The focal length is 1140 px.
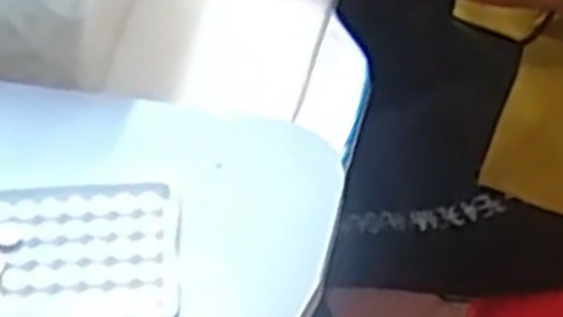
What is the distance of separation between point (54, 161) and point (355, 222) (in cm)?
35.4

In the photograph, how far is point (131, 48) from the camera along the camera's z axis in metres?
0.851

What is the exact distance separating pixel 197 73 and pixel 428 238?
214 mm

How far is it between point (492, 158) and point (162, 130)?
0.296 m

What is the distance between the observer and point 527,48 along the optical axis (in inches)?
31.54

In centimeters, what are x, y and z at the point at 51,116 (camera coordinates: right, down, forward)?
(-11.8, -2.2, 60.4)

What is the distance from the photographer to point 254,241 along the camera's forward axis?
0.537m

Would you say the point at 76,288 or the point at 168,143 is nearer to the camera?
the point at 76,288

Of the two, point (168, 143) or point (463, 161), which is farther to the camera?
point (463, 161)

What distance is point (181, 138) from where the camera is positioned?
606 mm

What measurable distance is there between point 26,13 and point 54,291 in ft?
0.613

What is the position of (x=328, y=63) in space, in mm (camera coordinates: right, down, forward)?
(34, -67, 807)

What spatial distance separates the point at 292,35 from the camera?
2.690ft

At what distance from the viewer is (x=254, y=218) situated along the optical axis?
551mm

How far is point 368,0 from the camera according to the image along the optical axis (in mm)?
831

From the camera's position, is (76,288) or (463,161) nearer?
(76,288)

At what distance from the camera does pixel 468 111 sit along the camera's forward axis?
824mm

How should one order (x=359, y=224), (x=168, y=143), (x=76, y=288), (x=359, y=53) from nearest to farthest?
(x=76, y=288), (x=168, y=143), (x=359, y=53), (x=359, y=224)

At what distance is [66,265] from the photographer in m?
0.525

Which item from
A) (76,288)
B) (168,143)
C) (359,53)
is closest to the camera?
(76,288)

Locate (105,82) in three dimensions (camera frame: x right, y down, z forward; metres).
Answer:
(-0.128, -0.056, 0.850)

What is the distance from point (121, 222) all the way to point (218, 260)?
0.052 meters
